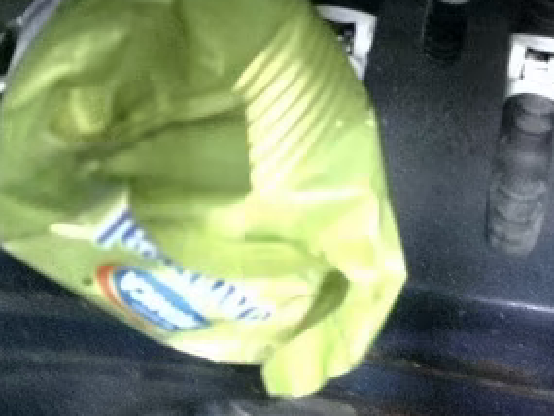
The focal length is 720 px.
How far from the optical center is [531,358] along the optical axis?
0.257 metres

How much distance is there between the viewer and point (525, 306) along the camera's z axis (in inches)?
10.82

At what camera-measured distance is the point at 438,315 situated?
0.926ft

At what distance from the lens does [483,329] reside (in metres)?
0.273

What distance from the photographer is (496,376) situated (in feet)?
0.818

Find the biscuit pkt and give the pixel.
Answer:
[193, 170]

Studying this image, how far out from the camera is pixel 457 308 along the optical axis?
0.284m

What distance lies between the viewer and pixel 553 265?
0.272m

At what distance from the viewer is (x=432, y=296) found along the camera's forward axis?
28.9cm
